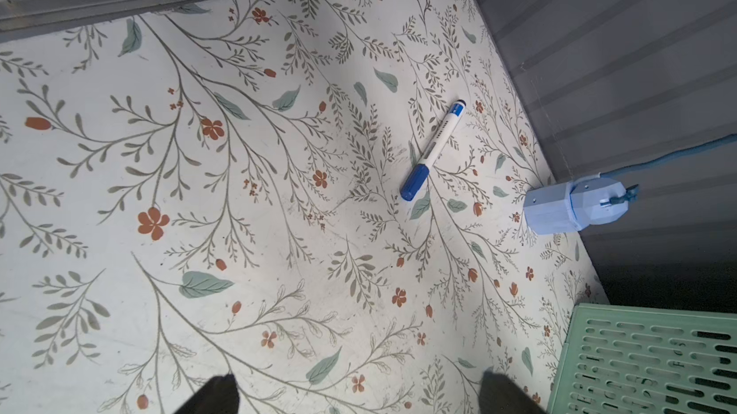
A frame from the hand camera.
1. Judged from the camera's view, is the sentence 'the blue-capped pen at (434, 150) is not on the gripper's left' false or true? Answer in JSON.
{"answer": "true"}
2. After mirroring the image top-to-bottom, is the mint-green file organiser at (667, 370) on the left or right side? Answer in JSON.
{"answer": "right"}
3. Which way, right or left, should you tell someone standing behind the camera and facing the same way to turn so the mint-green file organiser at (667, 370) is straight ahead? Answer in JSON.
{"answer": "right"}
